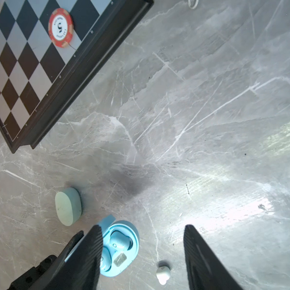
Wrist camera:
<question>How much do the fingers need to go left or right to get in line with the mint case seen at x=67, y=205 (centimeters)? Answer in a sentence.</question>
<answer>The arm's lateral step to align the jaws with the mint case seen at x=67, y=205 is 12.2 cm to the left.</answer>
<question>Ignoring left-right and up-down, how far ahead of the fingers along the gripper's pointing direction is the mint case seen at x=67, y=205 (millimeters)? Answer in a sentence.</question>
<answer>The forward distance from the fingertips along the gripper's axis to the mint case seen at x=67, y=205 is 137 mm.</answer>
